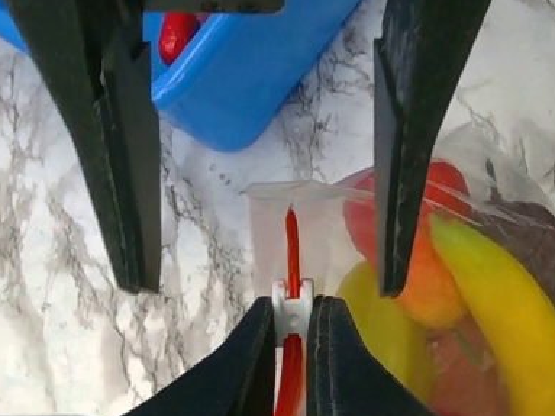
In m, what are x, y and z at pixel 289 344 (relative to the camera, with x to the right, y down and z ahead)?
(0.003, 0.030, 0.139)

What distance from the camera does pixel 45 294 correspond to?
0.490 meters

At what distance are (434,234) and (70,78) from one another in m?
0.177

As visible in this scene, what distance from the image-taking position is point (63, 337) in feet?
1.538

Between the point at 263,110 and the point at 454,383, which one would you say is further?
the point at 263,110

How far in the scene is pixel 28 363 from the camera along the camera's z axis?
473 millimetres

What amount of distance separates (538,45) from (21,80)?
450mm

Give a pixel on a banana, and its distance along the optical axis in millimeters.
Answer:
[512, 313], 245 millimeters

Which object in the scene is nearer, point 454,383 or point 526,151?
point 454,383

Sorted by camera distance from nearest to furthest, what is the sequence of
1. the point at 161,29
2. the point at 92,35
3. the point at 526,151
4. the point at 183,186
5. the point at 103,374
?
the point at 92,35 → the point at 526,151 → the point at 103,374 → the point at 183,186 → the point at 161,29

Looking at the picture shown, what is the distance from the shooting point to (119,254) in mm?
144

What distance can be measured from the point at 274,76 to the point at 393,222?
31.3 centimetres

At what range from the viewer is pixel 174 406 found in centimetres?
8.4

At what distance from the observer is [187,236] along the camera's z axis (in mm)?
460

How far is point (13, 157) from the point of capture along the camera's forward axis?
563mm

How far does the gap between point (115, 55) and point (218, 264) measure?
318 millimetres

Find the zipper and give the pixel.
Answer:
(291, 248)

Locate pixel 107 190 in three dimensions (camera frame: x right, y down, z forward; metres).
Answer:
(-0.035, -0.004, 0.136)

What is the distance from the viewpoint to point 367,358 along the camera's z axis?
0.103 m
